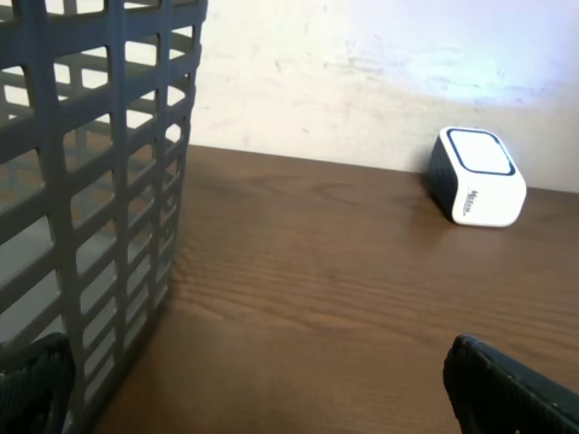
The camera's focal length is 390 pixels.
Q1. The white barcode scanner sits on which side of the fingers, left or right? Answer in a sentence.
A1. In the photo, the white barcode scanner is found to the right of the gripper.

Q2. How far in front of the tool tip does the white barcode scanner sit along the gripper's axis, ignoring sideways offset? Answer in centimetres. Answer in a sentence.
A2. Measured along the approach axis, the fingertips are short of the white barcode scanner by 35.8 centimetres.

